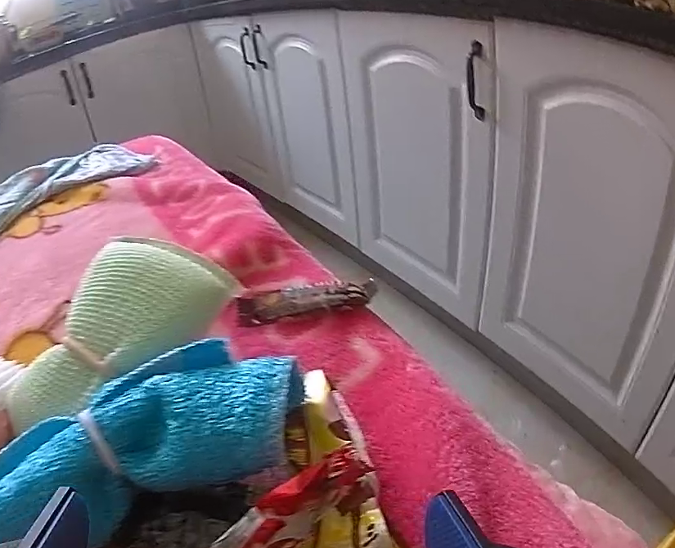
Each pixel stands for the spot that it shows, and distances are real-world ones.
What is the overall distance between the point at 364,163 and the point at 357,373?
0.896 metres

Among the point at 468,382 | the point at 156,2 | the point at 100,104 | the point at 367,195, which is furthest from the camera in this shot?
the point at 156,2

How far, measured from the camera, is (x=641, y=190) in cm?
56.8

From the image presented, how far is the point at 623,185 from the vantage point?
1.940ft

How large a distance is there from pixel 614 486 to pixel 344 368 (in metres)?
0.762

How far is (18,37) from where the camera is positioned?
146.5cm

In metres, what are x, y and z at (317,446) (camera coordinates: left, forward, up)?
(0.007, 0.191, -0.068)

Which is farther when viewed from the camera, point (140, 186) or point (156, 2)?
point (156, 2)

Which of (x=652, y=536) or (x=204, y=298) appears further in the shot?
(x=652, y=536)

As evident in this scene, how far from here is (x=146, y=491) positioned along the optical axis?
17.5 cm

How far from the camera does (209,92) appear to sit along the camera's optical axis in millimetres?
1644

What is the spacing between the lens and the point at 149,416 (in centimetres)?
17.3

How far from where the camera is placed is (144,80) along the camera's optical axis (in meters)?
1.531

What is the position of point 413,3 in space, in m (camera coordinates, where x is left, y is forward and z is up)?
(-0.141, 0.751, 0.457)

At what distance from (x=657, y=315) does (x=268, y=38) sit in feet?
3.532

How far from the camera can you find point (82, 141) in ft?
4.836

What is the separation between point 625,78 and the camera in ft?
1.711

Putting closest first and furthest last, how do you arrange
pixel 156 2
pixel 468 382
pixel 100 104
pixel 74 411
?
pixel 74 411 < pixel 468 382 < pixel 100 104 < pixel 156 2

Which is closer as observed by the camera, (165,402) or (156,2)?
(165,402)

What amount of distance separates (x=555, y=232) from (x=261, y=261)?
0.545 m

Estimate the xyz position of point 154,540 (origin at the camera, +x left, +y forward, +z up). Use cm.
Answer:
(6.9, 16.3, -10.1)

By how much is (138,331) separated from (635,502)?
0.871m

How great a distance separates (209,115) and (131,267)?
5.330ft
